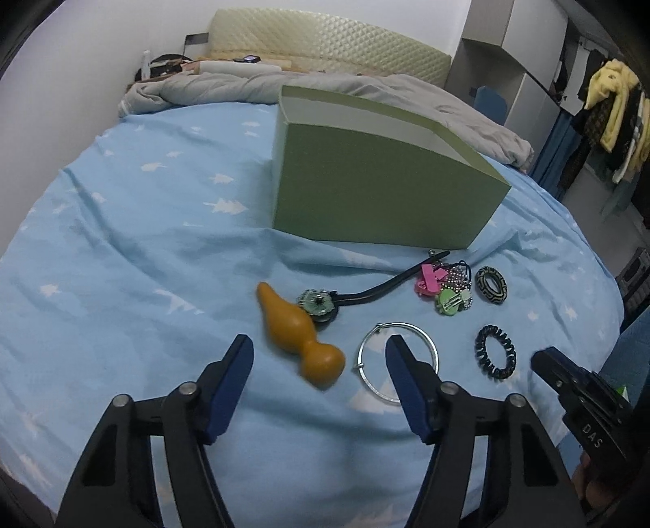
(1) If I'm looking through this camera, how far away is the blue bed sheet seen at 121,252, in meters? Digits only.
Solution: 0.168
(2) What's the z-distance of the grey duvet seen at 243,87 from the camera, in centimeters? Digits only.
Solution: 51.6
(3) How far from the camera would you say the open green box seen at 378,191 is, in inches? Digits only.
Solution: 7.9
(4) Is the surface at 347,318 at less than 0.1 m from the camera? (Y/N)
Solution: N
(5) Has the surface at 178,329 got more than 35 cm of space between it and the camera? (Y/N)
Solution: N
